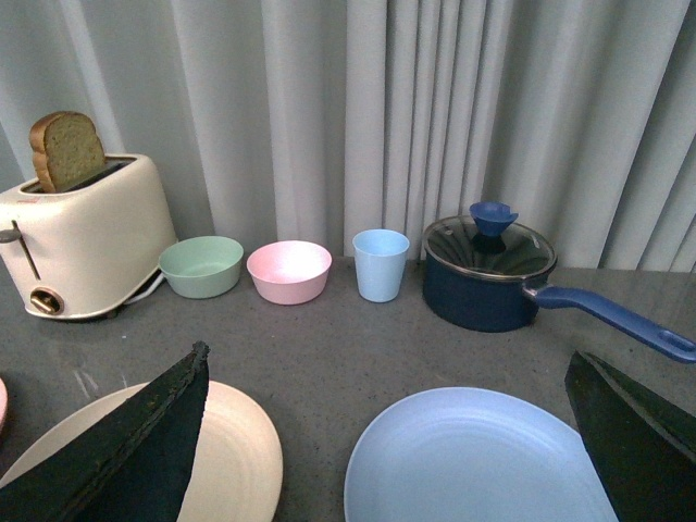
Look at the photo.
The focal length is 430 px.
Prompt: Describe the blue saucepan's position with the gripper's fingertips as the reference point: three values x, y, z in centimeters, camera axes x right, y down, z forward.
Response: [15.6, 0.0, 41.3]

